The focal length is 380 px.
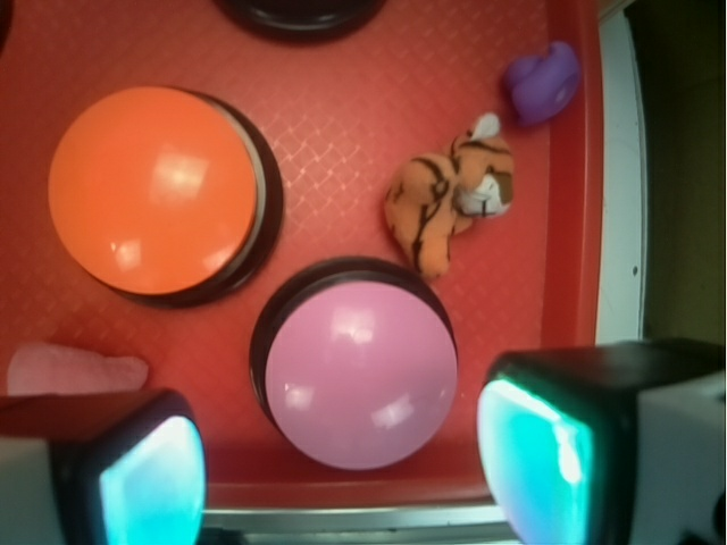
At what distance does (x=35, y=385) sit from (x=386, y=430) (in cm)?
12.7

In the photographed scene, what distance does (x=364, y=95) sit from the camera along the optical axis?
158mm

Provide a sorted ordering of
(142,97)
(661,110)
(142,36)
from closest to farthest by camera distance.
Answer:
(142,97) < (142,36) < (661,110)

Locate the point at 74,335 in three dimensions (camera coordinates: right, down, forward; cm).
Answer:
(-11.5, 2.4, 15.3)

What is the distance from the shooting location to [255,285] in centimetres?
15.9

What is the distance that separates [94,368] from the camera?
0.133m

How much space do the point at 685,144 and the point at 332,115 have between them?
176mm

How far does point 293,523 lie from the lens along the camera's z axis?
0.502ft

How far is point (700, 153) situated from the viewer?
0.538 feet

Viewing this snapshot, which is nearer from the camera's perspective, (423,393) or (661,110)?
(423,393)

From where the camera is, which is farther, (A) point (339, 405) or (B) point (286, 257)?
(B) point (286, 257)

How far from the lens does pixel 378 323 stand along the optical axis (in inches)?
5.18

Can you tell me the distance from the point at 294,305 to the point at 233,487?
83 mm

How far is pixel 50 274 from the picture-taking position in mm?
150

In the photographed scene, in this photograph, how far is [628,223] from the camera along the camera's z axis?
0.582 ft

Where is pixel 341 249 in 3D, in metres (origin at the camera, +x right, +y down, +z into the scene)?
(-0.002, -0.012, 0.160)

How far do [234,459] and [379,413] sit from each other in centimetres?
7.2

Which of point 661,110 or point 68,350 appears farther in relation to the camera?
point 661,110

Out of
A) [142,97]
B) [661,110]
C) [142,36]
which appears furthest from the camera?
[661,110]

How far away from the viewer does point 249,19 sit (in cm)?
14.9

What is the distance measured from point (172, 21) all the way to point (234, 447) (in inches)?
7.31

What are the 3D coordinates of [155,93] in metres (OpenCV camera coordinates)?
(-0.064, -0.062, 0.121)

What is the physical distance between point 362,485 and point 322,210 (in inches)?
4.60
